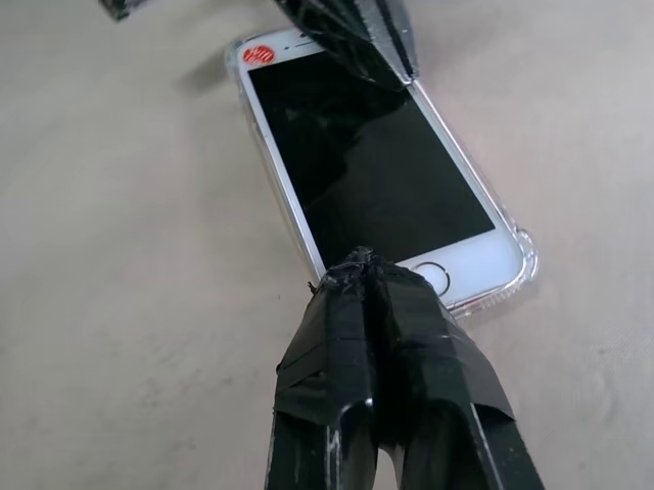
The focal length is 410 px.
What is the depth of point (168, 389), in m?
0.109
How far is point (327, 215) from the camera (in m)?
0.119
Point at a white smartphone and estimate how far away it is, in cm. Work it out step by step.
Location: (358, 138)
Edge pixels: (286, 208), (446, 128)
Apparent size = √((446 − 286)² + (208 − 128)²) = 179 px
True size ≈ 5.8 cm
Distance = focal length × true size ÷ apparent size = 410 × 5.8 ÷ 179 = 13.3 cm
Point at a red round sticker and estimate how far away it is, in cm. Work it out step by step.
Location: (260, 55)
Edge pixels: (243, 55), (274, 55)
Apparent size = 274 − 243 = 31 px
True size ≈ 1.1 cm
Distance = focal length × true size ÷ apparent size = 410 × 1.1 ÷ 31 = 14.5 cm
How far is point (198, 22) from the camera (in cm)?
16.2
